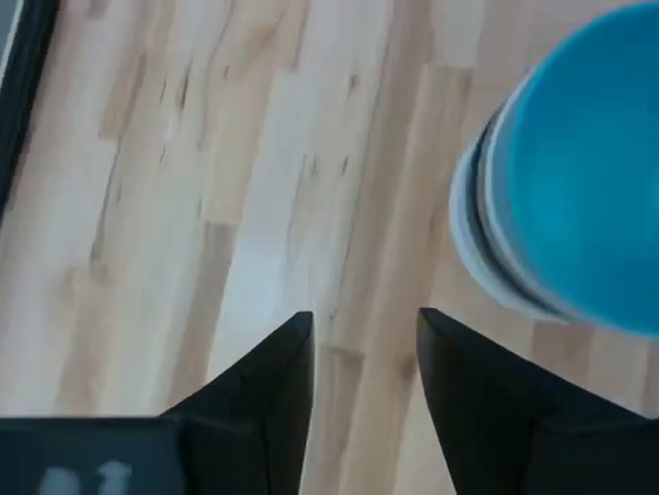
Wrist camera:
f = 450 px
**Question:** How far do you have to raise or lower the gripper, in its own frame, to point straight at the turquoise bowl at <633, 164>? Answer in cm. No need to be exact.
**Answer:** Around 2 centimetres up, I think.

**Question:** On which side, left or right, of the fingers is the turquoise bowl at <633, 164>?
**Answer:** Right, no doubt.

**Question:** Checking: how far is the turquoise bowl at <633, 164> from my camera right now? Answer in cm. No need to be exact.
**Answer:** It's 21 centimetres away.

